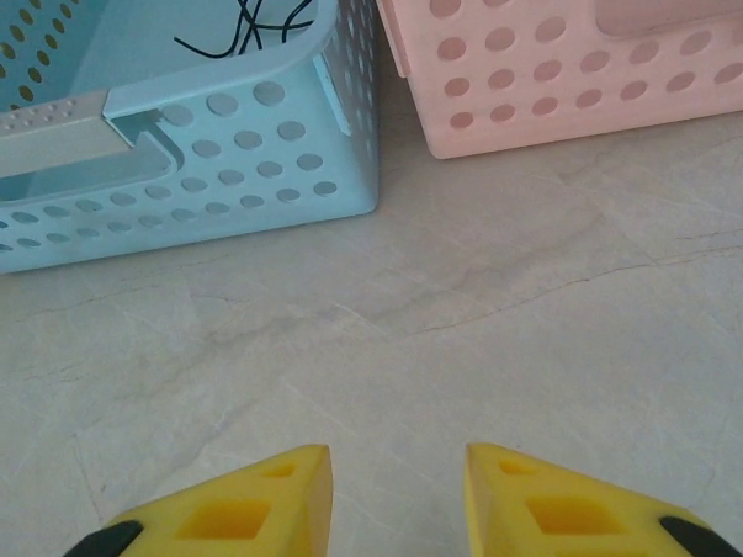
In a straight line, how far is the blue basket near (163, 139) from the fingertips?
Answer:
4.6 inches.
Looking at this frame, should the TCP go left to align with the pink basket near (508, 68)? Return a boolean.
Answer:
False
From the gripper's perspective, how far above or below its aim is the pink basket near (508, 68)?
Answer:
Up by 2.6 inches.
